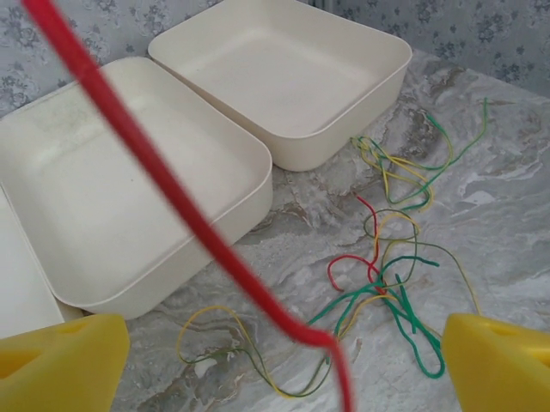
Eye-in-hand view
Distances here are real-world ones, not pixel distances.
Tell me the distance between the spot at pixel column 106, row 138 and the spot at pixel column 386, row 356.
19.6 inches
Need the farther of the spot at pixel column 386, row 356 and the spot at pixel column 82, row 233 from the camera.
the spot at pixel column 82, row 233
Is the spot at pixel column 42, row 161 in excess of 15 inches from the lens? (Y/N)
Y
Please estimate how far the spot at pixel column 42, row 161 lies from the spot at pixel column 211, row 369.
16.3 inches
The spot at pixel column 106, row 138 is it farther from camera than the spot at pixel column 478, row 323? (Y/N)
Y
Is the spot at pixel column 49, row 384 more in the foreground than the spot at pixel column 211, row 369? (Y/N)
Y
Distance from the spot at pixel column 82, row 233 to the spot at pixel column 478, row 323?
18.0 inches
